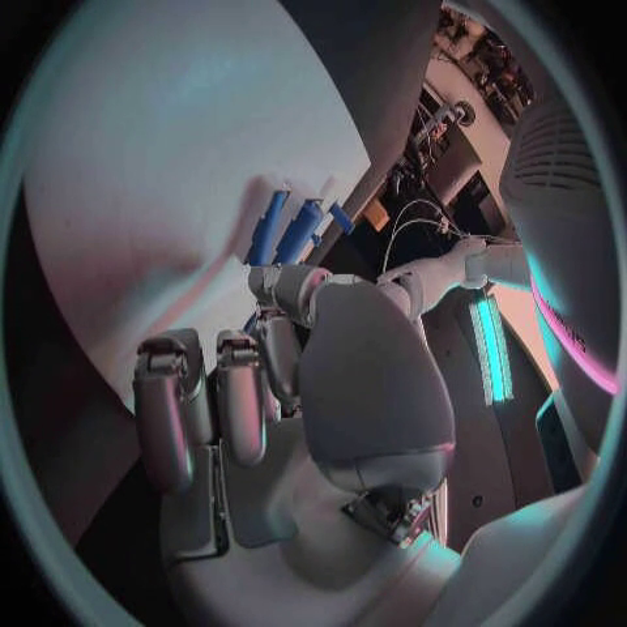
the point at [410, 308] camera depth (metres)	0.358
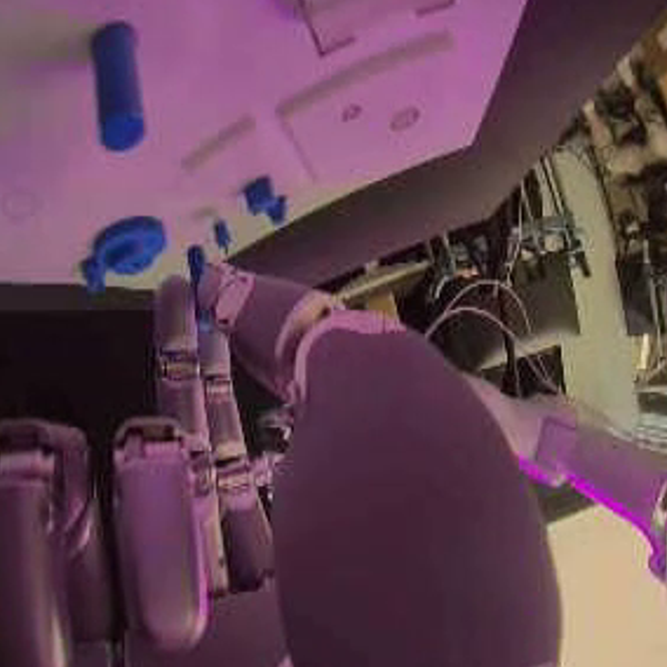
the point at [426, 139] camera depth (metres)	0.272
